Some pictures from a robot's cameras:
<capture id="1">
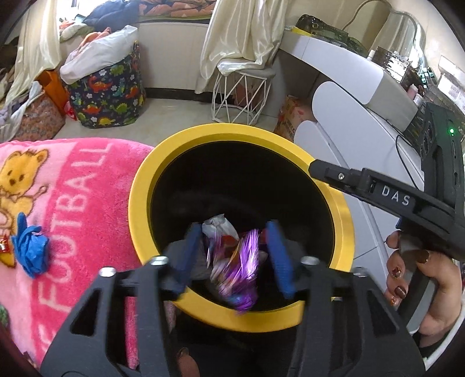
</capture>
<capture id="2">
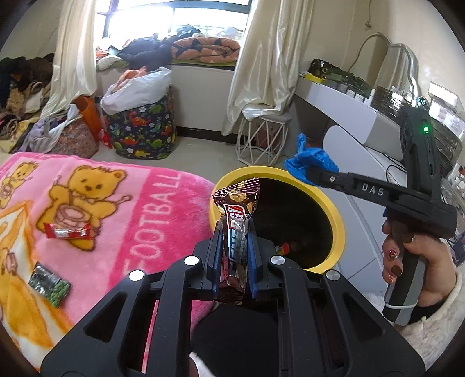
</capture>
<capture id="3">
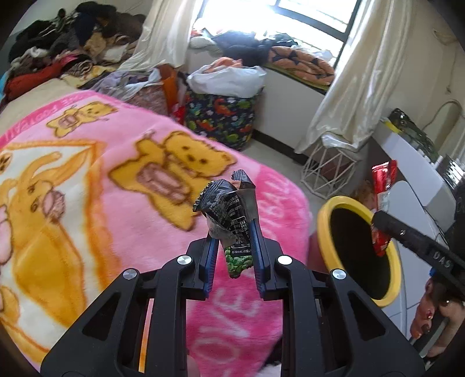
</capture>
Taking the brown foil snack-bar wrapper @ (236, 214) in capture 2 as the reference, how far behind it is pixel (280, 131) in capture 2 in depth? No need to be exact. About 111 centimeters
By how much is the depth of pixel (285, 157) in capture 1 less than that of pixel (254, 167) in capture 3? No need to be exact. 9 centimeters
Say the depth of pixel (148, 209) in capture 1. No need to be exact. About 16 centimeters
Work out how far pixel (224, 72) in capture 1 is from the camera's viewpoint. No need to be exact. About 88 centimeters
